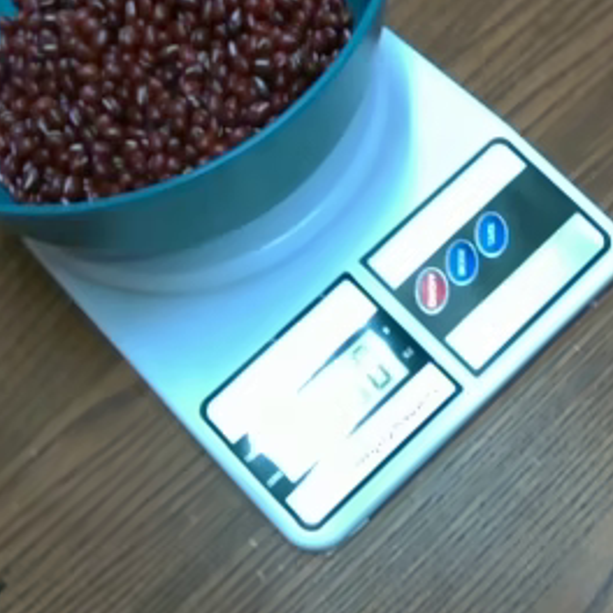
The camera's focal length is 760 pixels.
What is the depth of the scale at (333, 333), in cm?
26.3
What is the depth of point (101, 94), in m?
0.24
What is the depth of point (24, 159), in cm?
24.1
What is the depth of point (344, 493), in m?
0.24
